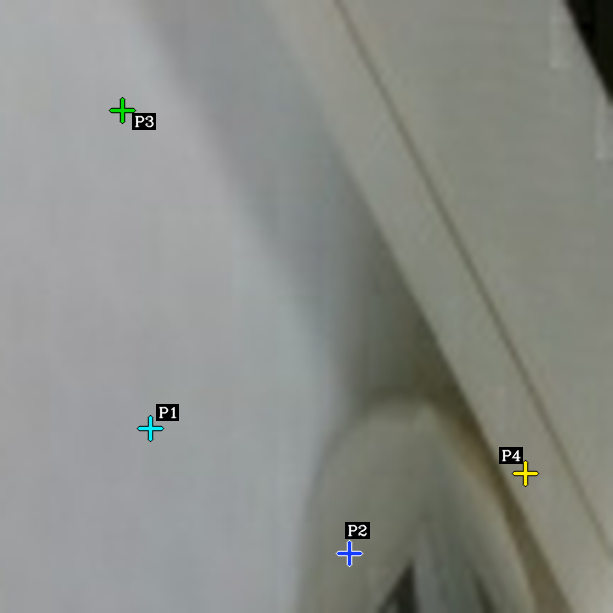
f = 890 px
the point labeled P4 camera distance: 11.2 cm
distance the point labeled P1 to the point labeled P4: 5.8 cm
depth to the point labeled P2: 11.7 cm
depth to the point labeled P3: 13.5 cm
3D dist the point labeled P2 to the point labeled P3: 5.0 cm
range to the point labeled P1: 13.9 cm
